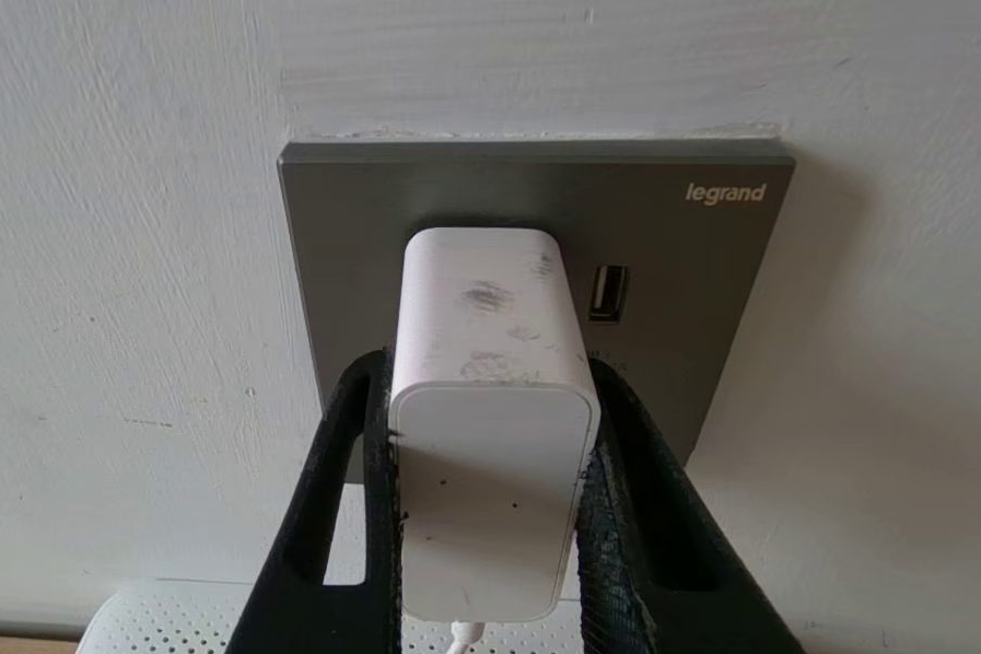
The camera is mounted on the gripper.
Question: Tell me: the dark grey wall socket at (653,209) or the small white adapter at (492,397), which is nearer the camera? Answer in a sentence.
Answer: Of the dark grey wall socket at (653,209) and the small white adapter at (492,397), the camera is closer to the small white adapter.

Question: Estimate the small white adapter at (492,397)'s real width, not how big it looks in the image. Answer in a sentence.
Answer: The true width of the small white adapter at (492,397) is 1.2 inches.

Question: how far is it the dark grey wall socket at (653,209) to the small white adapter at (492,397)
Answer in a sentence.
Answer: Measured point to point, the dark grey wall socket at (653,209) and the small white adapter at (492,397) are 2.0 inches apart.

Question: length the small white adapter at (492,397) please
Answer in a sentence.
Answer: The overall length of the small white adapter at (492,397) works out to 2.9 inches.

